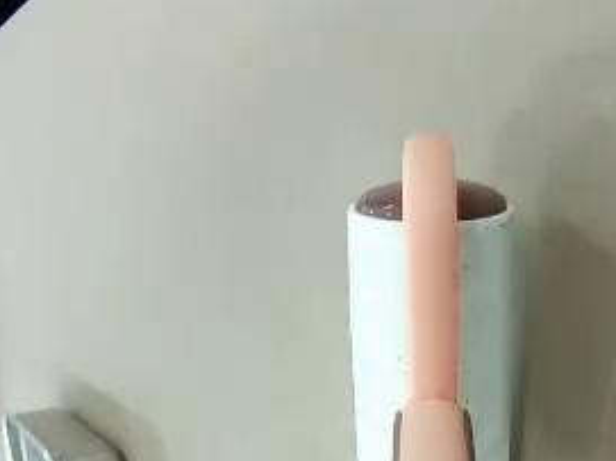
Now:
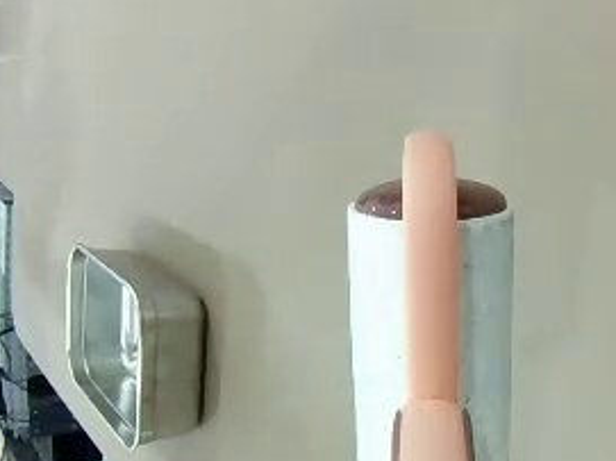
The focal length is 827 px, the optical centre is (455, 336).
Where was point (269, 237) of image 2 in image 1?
[158, 387]
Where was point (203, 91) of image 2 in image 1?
[84, 245]
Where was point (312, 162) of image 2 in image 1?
[174, 310]
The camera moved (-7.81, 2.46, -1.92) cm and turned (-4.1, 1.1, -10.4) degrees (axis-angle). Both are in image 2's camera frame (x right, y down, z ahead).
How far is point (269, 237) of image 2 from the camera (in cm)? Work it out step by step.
In image 1: (158, 387)
Lens distortion: too large to triangulate
Estimated depth ≈ 51.2 cm
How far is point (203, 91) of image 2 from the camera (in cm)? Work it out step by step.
In image 1: (84, 245)
Lens distortion: too large to triangulate
Estimated depth ≈ 57.1 cm
